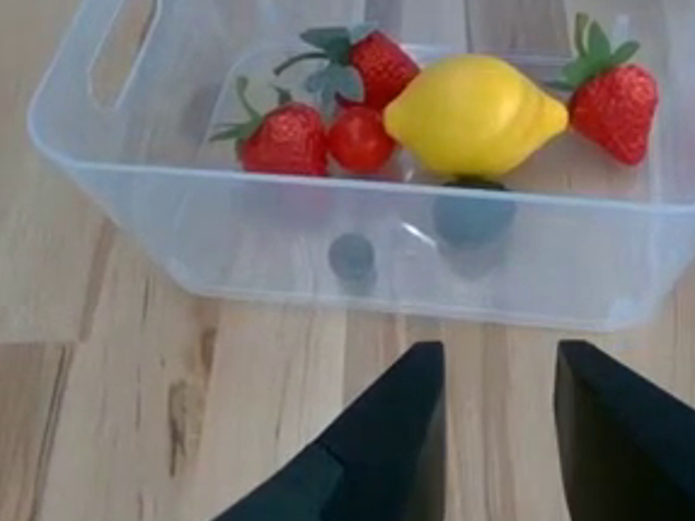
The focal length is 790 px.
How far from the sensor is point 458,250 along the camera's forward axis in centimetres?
22.7

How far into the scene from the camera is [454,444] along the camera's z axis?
0.243m

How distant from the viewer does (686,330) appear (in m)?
0.251

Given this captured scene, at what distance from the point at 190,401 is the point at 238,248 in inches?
2.15

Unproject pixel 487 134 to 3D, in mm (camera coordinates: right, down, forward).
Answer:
(48, -42, 262)

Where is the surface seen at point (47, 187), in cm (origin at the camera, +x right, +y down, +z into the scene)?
(-11.4, -2.8, 31.7)

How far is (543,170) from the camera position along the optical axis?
0.956 feet

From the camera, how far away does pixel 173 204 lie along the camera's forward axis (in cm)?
22.7

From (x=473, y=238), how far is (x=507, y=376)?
0.187 feet

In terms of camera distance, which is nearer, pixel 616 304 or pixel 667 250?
pixel 667 250

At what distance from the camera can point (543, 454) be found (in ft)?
0.780

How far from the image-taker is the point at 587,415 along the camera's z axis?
0.086m

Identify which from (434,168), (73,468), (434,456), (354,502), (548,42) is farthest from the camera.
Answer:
(548,42)

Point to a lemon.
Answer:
(473,110)

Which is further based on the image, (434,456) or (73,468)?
(73,468)

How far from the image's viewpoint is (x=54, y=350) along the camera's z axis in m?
0.279

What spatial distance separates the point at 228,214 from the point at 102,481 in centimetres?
9.4

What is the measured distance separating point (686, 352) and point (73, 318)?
207mm
